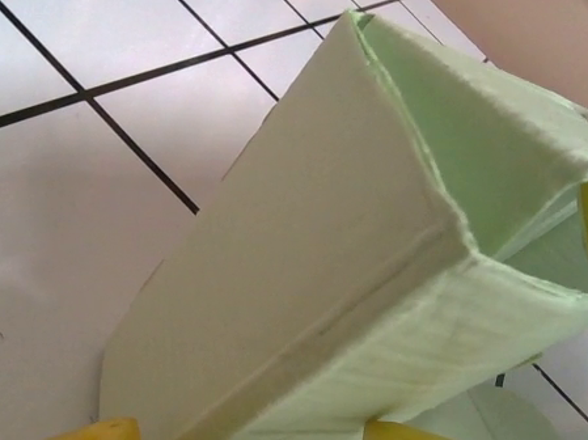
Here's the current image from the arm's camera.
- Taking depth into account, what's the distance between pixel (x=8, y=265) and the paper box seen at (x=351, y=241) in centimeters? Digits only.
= 10
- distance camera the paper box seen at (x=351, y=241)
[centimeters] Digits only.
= 7
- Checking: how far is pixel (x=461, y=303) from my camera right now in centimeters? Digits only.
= 6
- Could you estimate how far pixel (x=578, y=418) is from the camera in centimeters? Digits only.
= 26
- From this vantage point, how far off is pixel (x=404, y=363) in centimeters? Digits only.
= 7
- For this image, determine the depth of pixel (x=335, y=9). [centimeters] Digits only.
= 39
